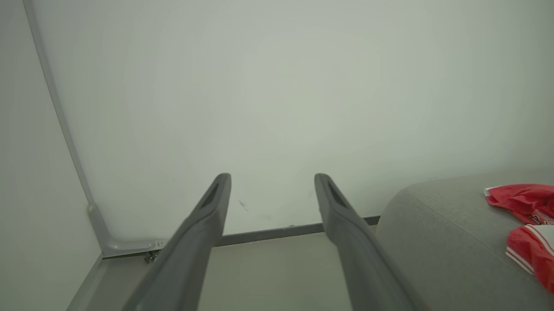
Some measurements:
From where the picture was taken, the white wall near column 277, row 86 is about 0.689m away.
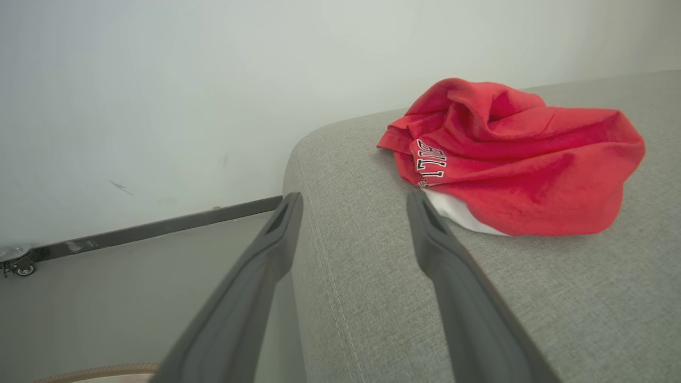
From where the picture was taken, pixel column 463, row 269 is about 0.076m away.
